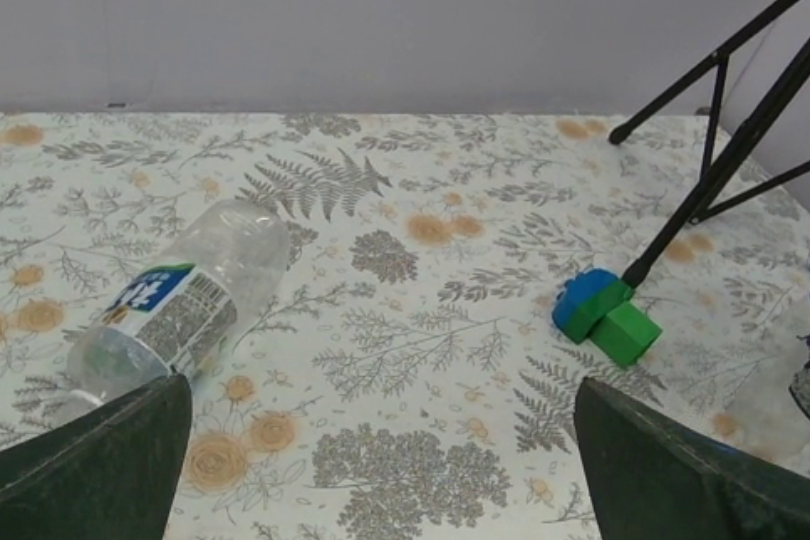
Suppose the green block @ 624,334 is rotated so it points at the bottle @ 207,287. Does it then point right or left in the camera's view? Left.
If a strip of tape covers one side edge of the picture far enough to hide the green block @ 624,334 but not the bottle @ 207,287, which edge is it on: right or left? Right.
